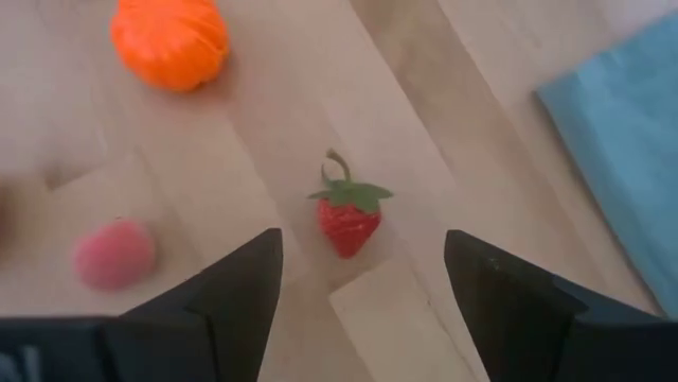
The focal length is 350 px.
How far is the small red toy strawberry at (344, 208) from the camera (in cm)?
16.7
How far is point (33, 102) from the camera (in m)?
0.180
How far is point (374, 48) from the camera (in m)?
0.201
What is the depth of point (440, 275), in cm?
18.8
